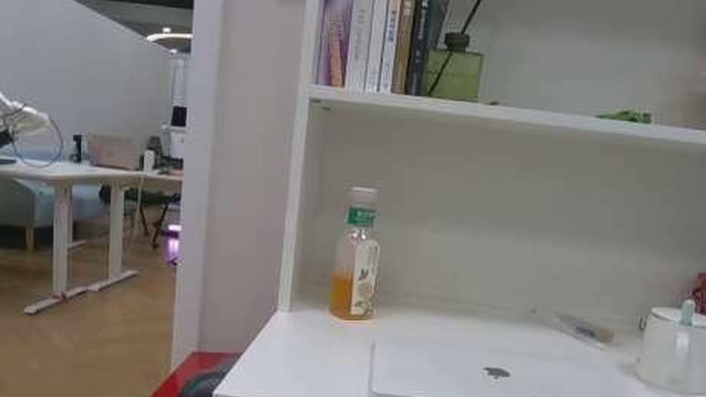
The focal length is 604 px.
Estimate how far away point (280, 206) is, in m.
1.16
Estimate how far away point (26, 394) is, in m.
2.23
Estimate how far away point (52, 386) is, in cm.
231.1
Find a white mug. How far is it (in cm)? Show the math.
Location: (676, 347)
Opposite edges: (668, 390), (690, 301)
Size in pixels = sqrt((690 - 668)**2 + (390 - 301)**2) = 92 px
True size ~ 12.1 cm
Distance from the camera = focal length * true size / size in pixels = 604 * 12.1 / 92 = 79.4 cm
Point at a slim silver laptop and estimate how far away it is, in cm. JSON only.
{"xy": [492, 379], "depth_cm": 71.2}
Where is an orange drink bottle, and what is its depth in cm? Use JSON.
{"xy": [353, 256], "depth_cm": 92.0}
